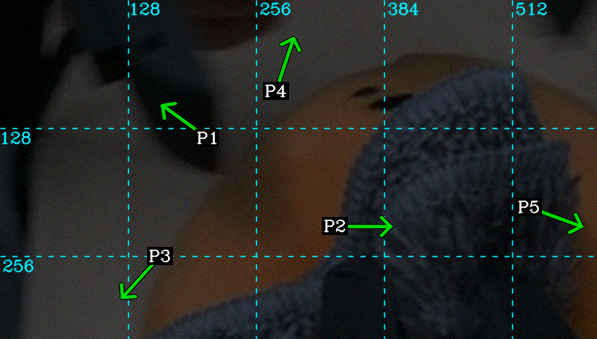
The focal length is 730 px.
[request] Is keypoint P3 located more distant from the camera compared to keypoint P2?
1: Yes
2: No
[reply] 1
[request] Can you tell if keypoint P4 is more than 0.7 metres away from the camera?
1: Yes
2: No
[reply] 2
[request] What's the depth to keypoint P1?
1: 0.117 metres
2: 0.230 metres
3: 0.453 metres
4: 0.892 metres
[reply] 1
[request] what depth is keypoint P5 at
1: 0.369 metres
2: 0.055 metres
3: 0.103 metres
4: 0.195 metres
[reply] 3
